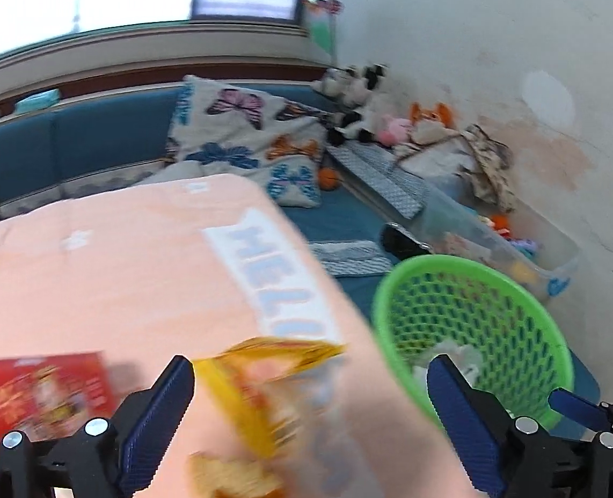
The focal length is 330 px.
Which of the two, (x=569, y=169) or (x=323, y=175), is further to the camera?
(x=323, y=175)

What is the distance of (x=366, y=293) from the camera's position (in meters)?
0.803

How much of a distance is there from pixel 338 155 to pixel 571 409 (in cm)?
121.9

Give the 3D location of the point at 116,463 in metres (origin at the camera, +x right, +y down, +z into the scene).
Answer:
(-0.045, 0.049, 0.056)

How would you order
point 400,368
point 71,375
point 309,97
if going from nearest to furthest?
1. point 71,375
2. point 400,368
3. point 309,97

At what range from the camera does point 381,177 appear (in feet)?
3.614

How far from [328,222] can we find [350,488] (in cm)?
92.2

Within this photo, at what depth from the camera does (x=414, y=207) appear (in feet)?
3.165

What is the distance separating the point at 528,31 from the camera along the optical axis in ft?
2.163

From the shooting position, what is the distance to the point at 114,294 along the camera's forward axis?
0.310 metres

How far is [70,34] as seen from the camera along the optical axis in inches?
46.14

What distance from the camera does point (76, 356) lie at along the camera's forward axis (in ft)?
0.615

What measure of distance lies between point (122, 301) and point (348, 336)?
0.236 m

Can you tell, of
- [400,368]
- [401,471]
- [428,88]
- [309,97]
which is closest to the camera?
[401,471]

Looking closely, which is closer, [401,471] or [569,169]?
[401,471]

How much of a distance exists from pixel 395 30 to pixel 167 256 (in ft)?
4.325

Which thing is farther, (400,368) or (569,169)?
(569,169)

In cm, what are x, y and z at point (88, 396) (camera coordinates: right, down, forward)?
(-14.7, 9.6, 17.0)

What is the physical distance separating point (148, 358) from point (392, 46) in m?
1.419

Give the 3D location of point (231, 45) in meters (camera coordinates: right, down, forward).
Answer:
(-0.429, -1.178, 1.607)

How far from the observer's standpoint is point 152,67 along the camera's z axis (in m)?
1.175

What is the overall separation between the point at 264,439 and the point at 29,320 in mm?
284

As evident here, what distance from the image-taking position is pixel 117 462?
0.056 metres
